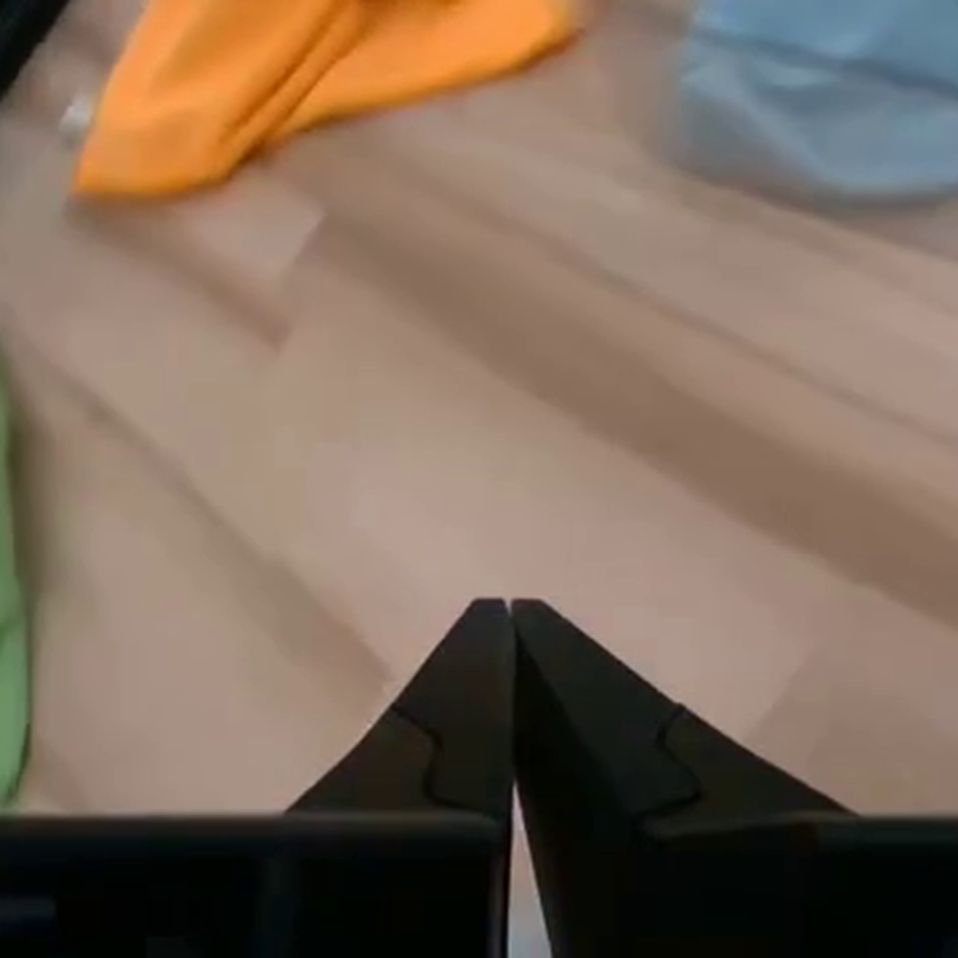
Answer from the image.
Prompt: Turning the photo upside down by spinning it 180 degrees, on which side would the orange cloth at (240, 70) appear, left or right?
Response: right

Prompt: With x increasing rightward, is the step dx from the orange cloth at (240, 70) to the image centre positive?
Response: yes

